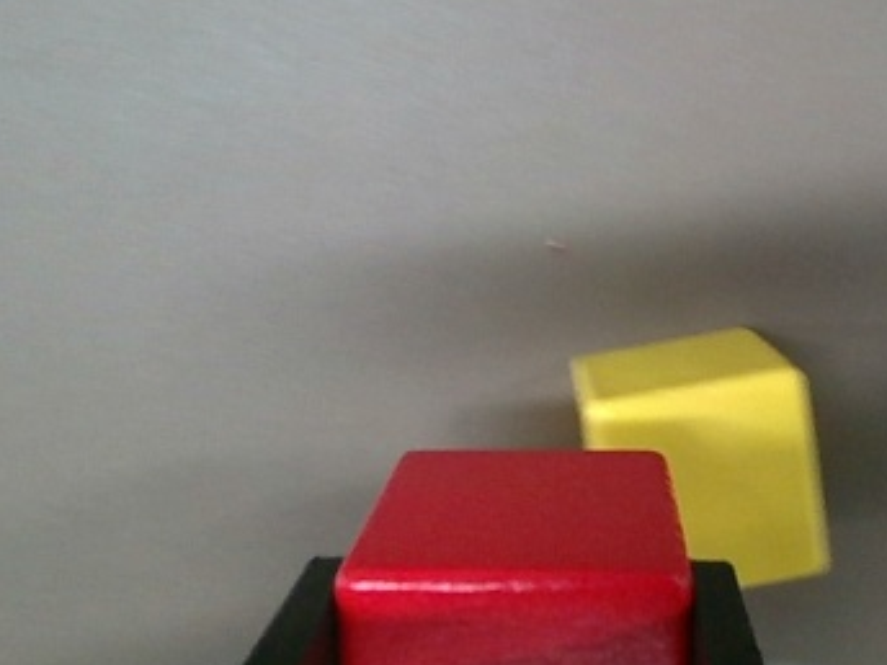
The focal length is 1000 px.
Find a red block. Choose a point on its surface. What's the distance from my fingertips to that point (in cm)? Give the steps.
Where the fingertips would meet: at (517, 613), depth ~ 16.4 cm
Red block: at (511, 583), depth ~ 13.6 cm
Ahead = object depth - fingertip depth = 13.6 - 16.4 = -2.8 cm
Right of the fingertips ~ 0.1 cm
Down from the fingertips ~ -1.5 cm
Straight-line distance = sqrt(ahead**2 + right**2 + down**2) = sqrt((-2.8)**2 + 0.1**2 + (-1.5)**2) = 3.2 cm
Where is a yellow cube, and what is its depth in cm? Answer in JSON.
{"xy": [718, 403], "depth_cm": 23.3}
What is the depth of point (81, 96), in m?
0.254
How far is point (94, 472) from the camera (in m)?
0.264
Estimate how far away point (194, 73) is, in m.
0.256
